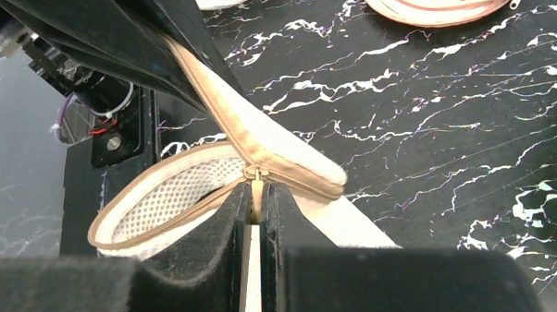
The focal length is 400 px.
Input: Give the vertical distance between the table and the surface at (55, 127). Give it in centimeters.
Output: About 0cm.
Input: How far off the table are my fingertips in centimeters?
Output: About 22cm.
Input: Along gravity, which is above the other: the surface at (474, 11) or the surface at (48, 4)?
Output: The surface at (48, 4).
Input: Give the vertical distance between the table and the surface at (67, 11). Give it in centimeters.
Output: About 29cm.
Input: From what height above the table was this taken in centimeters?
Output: About 34cm.
